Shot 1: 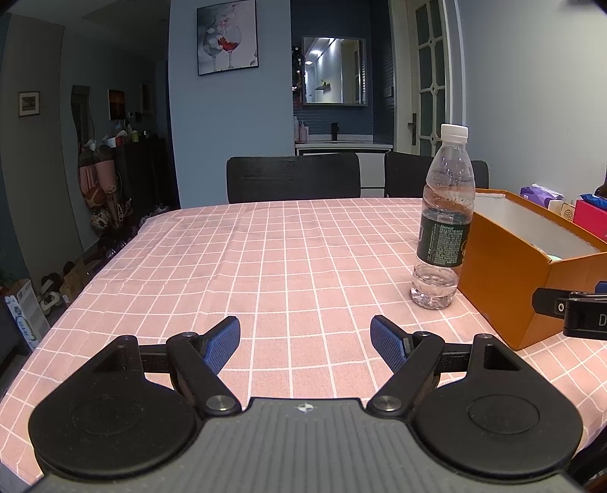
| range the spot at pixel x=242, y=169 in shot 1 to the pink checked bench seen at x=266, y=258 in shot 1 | 0.438 meters |
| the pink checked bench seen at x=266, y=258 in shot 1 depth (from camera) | 0.469 meters |
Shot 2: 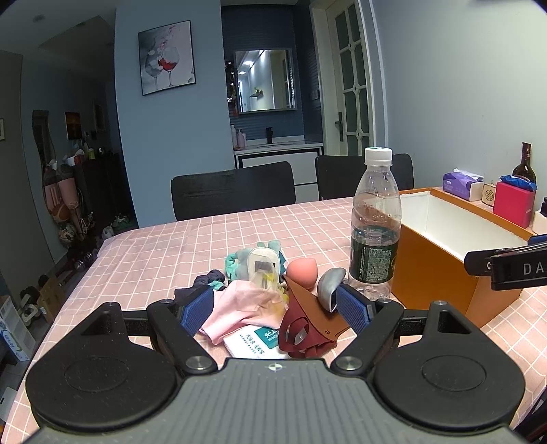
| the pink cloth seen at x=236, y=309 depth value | 0.354 meters |
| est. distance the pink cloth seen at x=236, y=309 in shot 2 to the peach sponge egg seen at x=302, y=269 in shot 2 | 0.124 meters |
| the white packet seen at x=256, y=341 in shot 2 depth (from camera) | 0.319 meters |
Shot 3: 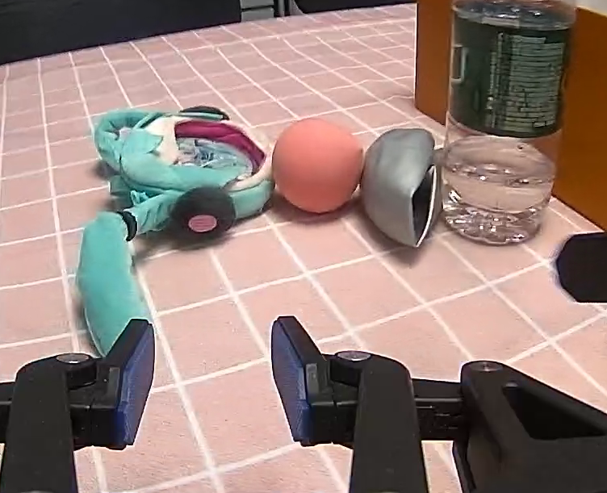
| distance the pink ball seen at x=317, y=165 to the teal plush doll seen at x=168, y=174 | 0.077 meters |
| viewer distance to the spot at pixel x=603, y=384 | 0.222 meters |
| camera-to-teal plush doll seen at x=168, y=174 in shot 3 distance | 0.301 meters |
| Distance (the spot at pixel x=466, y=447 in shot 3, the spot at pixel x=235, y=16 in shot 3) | 0.754 meters |
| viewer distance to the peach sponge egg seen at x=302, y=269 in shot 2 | 0.409 meters |
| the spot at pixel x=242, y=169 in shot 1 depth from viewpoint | 0.804 meters |
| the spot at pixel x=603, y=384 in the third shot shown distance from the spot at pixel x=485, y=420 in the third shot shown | 0.171 meters |
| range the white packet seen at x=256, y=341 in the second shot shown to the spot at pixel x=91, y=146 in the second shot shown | 3.871 meters |
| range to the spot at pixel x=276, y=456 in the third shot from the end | 0.043 meters |
